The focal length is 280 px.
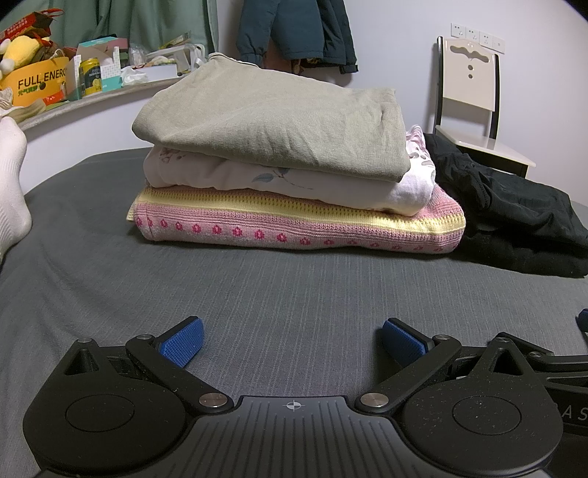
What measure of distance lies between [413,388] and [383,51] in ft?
4.982

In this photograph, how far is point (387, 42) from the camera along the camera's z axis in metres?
1.027

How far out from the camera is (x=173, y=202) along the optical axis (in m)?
0.195

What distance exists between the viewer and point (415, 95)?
1161 millimetres

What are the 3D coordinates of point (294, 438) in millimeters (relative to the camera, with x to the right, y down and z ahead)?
(0, 38, 48)

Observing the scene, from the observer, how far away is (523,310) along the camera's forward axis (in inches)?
5.68

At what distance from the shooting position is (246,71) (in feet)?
0.762

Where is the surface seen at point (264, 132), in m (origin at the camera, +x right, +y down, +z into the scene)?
(-0.017, -0.072, 0.151)

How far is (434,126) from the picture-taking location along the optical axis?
44.69 inches

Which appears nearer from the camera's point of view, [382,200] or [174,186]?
[382,200]

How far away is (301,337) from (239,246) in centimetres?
9.1

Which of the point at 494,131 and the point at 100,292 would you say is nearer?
the point at 100,292

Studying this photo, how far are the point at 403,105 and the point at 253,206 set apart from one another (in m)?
1.397

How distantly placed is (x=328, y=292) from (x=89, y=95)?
0.743m

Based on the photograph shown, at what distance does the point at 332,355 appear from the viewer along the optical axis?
0.438ft

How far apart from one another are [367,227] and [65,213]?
362 mm

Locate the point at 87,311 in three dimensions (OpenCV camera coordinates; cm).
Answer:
(-14.3, 4.0, 14.9)

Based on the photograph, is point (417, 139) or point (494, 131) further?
point (494, 131)

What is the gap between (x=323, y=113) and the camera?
0.163m

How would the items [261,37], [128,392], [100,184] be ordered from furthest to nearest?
[261,37] > [100,184] > [128,392]

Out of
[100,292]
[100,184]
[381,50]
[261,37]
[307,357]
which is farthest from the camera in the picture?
[381,50]

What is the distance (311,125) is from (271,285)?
0.338 feet

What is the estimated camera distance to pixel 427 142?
0.218m
